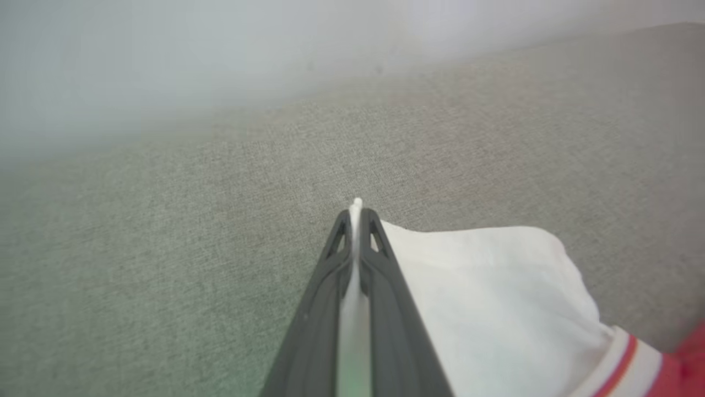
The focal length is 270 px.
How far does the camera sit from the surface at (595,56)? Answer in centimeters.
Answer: 24 cm
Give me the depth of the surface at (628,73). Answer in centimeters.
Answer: 22 cm
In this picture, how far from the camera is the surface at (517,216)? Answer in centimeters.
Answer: 14 cm
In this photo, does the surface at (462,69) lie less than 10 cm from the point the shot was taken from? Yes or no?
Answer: No
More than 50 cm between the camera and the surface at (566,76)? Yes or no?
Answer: No
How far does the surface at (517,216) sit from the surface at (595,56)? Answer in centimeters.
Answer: 23 cm
